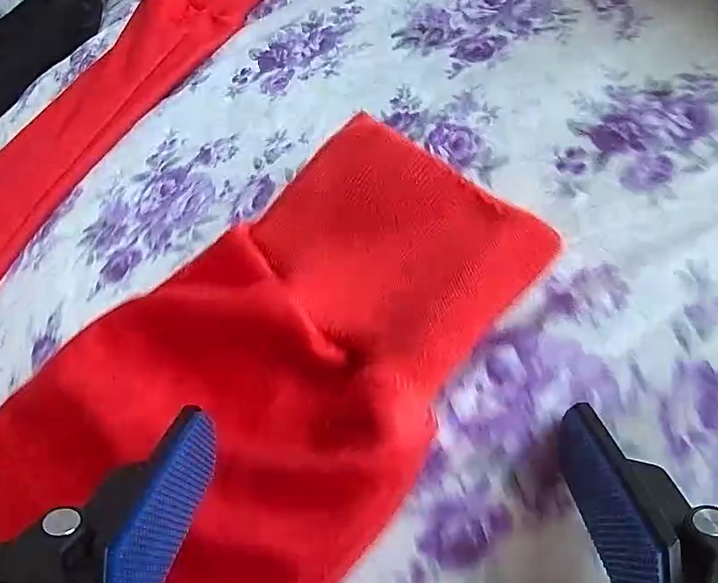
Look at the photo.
In the real scene, the folded black garment at pixel column 8, row 58 and the spot at pixel column 135, row 202 are separated by 347mm, point to point.
The spot at pixel column 157, row 463 and the spot at pixel column 183, row 277 are 74mm apart.
The estimated depth of the folded black garment at pixel column 8, row 58 from the camera is 388mm.
The spot at pixel column 247, row 40 is at a depth of 244mm.
